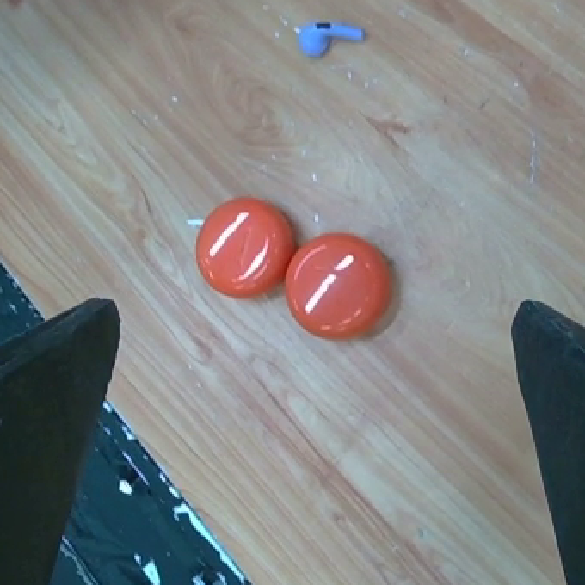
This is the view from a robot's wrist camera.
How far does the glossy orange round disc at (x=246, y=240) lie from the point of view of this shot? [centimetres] about 31.8 centimetres
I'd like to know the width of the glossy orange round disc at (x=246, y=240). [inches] about 1.8 inches
